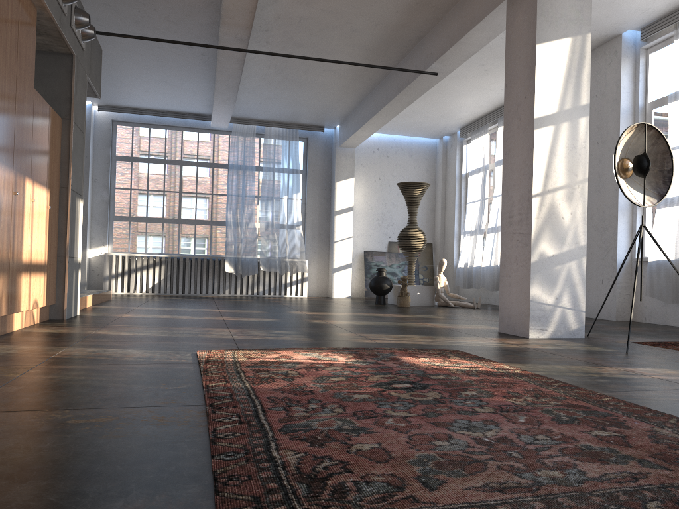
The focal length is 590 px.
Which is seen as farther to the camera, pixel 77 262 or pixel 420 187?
pixel 420 187

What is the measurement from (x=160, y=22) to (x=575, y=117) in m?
5.84

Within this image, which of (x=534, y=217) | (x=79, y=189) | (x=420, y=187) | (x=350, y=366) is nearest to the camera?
(x=350, y=366)

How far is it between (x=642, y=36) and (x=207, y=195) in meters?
9.10

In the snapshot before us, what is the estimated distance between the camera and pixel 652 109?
7981 millimetres

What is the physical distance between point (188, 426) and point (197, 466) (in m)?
0.44

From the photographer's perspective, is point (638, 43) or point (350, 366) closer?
point (350, 366)

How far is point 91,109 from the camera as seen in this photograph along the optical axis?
12.2 m

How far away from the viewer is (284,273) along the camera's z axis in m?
12.6

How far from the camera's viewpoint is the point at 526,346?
465 centimetres

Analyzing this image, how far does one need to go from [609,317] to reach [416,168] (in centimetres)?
743

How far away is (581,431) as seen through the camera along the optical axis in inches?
80.8

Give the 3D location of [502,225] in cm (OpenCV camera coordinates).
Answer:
(138, -42, 588)

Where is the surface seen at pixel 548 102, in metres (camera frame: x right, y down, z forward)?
(1.70, -1.52, 5.41)

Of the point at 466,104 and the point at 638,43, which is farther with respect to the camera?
the point at 466,104

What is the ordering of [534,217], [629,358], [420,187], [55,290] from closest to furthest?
1. [629,358]
2. [534,217]
3. [55,290]
4. [420,187]

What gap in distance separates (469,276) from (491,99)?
3.65m

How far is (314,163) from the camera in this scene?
45.5 feet

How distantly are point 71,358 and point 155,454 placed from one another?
2.05m

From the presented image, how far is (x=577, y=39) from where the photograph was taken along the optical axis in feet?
18.1

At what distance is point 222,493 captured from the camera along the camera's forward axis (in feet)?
4.58

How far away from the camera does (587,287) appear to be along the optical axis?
8656mm

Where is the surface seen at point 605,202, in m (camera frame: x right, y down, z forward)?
(3.42, -0.92, 8.34)
